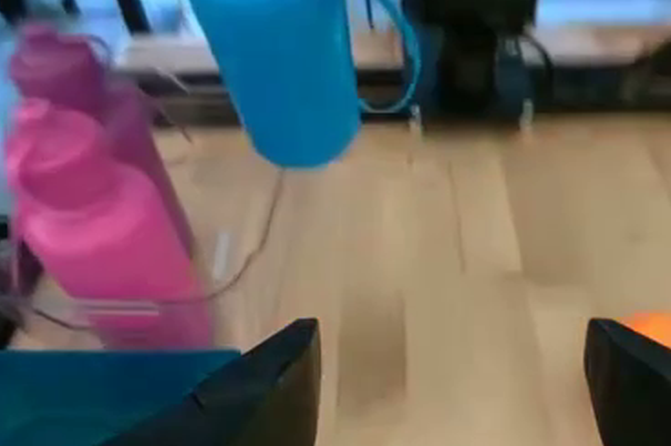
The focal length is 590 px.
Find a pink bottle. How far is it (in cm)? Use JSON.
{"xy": [97, 230], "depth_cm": 30.7}
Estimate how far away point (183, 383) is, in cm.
36.1
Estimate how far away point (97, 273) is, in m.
0.317
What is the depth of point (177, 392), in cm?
36.8
